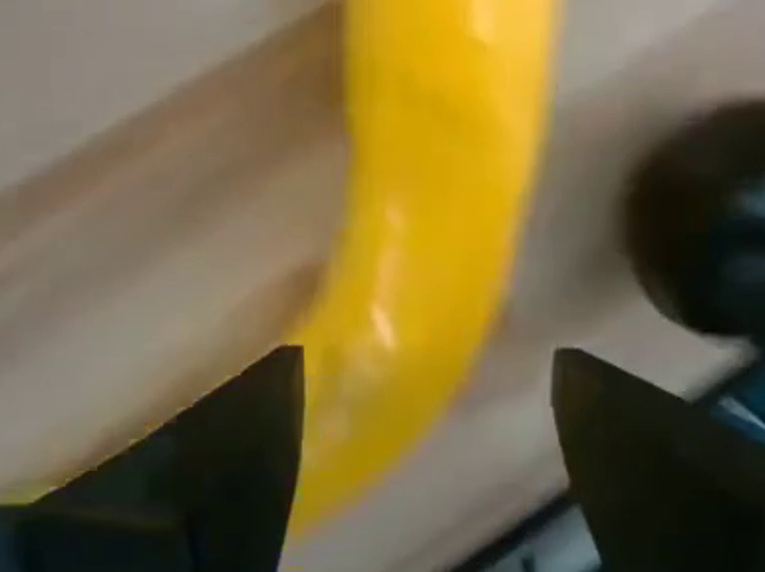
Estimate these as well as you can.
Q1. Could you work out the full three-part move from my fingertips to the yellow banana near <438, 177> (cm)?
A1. Right by 0.0cm; up by 3.3cm; forward by 0.4cm.

